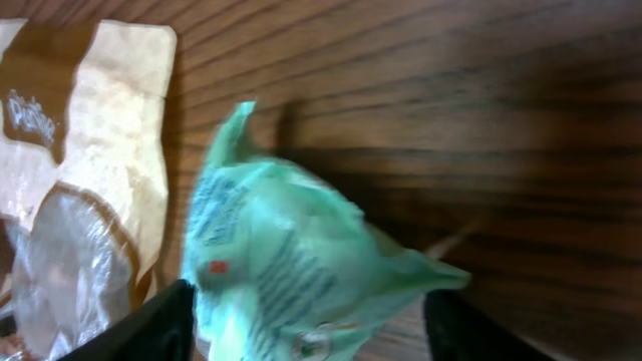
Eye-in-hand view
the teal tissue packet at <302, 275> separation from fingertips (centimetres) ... 2
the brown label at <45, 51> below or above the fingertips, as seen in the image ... above
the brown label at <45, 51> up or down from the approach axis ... up
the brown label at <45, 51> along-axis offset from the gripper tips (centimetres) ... 9
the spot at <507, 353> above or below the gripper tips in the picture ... below
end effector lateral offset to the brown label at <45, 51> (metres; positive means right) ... -0.13
